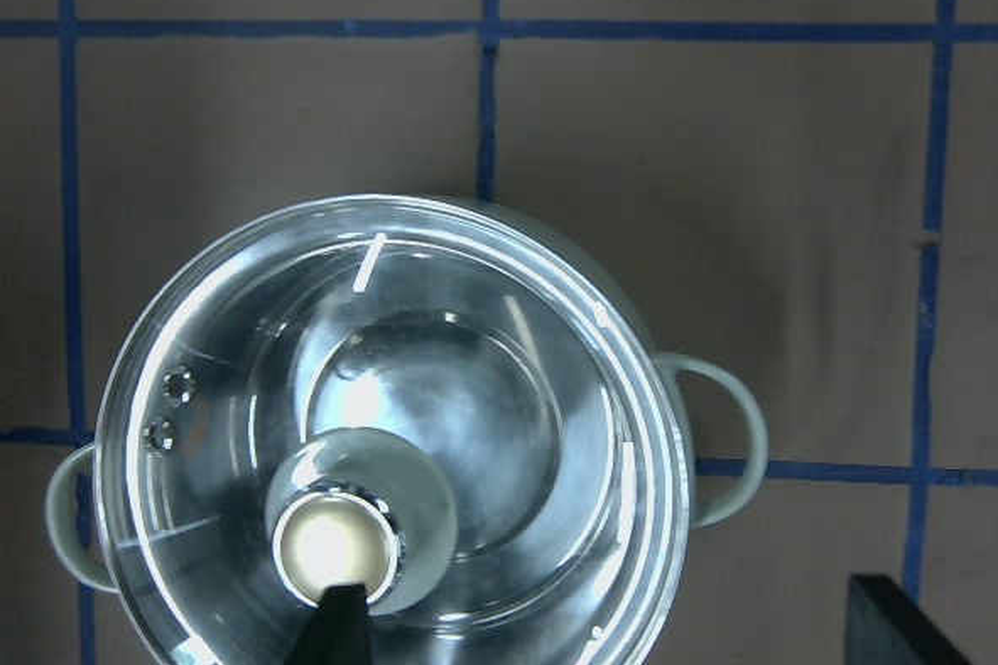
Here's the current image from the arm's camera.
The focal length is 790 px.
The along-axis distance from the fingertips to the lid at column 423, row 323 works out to 24.7cm.
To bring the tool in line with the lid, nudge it left.
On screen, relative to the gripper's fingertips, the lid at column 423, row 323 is higher.
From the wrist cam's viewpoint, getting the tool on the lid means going up.
